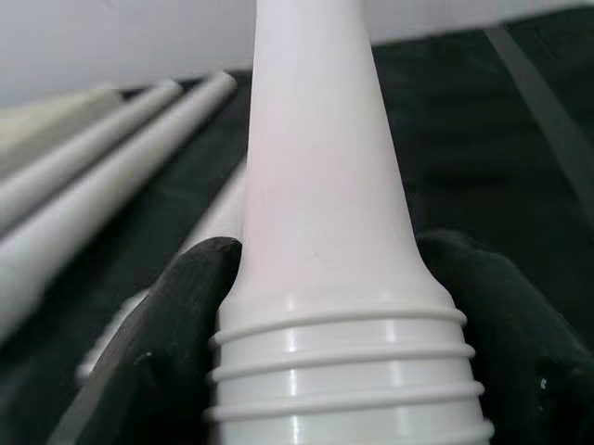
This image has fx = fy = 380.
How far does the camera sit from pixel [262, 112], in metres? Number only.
0.09
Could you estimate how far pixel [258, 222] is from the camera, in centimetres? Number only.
7
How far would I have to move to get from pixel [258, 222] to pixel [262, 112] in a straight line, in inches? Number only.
1
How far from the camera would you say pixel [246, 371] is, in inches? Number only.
2
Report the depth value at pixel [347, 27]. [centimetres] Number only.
10
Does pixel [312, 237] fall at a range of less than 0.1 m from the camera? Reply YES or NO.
YES.
